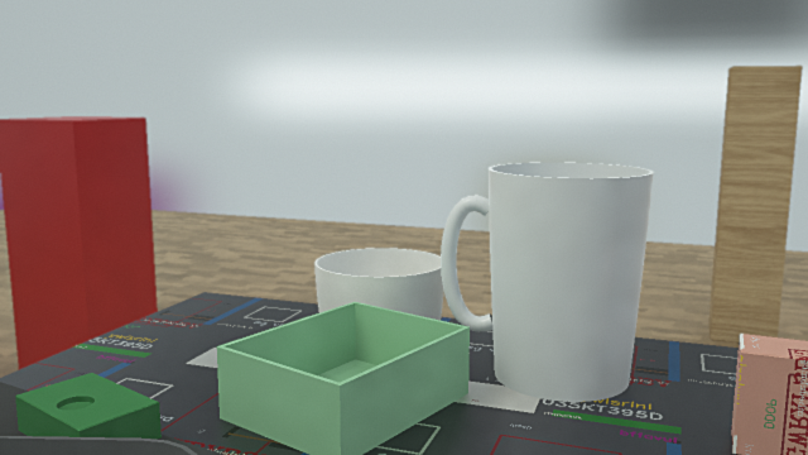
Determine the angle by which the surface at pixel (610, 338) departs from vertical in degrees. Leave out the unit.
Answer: 4
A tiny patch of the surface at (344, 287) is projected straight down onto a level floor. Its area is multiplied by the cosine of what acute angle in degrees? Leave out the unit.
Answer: 87
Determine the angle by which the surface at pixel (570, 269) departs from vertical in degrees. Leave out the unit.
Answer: 3
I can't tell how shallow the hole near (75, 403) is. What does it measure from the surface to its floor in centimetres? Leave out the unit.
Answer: 0.3
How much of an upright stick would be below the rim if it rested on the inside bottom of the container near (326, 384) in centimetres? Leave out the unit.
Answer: 3.8
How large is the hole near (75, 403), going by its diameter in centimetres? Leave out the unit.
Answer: 1.8
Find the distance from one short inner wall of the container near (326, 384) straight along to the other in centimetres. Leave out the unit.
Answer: 10.7
